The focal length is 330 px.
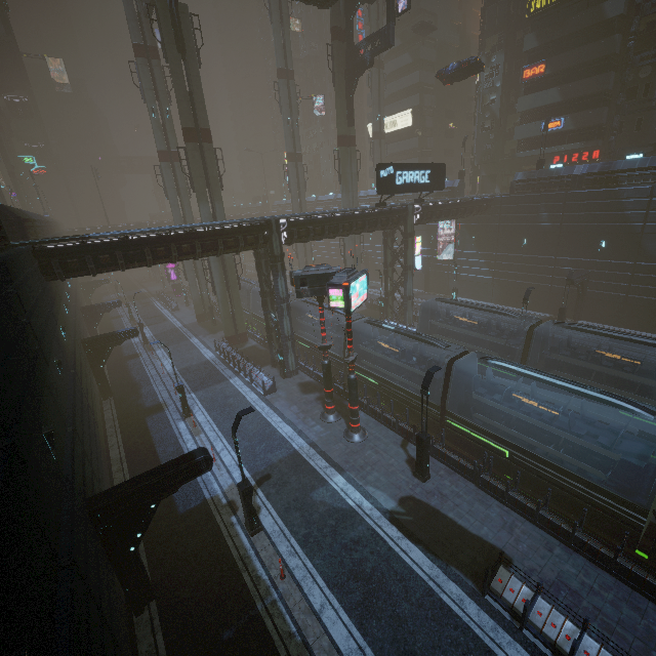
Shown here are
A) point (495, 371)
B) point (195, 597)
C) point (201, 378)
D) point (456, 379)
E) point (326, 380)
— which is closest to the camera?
point (195, 597)

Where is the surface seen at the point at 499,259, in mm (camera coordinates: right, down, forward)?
(19318, -7670, 36906)

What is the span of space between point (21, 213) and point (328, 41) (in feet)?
242

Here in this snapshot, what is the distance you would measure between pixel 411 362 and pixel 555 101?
126 ft

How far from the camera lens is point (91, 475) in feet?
39.9

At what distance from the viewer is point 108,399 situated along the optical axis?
2520 centimetres

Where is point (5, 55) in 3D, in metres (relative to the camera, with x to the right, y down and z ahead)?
(-50.46, -42.60, 51.34)

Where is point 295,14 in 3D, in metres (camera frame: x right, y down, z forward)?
(-6.73, -65.28, 68.38)

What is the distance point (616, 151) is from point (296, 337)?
128ft

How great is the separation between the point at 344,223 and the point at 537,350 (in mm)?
15677

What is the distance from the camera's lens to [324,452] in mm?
17922

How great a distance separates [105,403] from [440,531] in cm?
2429

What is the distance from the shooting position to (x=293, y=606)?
11.1m

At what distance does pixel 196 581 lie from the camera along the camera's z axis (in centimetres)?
1216

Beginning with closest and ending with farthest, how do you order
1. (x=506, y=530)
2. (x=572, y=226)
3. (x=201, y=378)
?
1. (x=506, y=530)
2. (x=201, y=378)
3. (x=572, y=226)

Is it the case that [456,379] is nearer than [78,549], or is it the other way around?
[78,549]

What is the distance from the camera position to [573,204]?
98.8 ft

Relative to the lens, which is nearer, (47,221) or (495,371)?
(495,371)

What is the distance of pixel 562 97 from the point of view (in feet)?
119

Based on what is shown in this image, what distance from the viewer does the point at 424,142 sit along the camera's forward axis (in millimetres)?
54781

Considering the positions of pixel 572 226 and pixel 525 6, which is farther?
pixel 525 6

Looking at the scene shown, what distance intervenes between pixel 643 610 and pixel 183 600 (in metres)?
15.1

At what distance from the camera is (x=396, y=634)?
401 inches
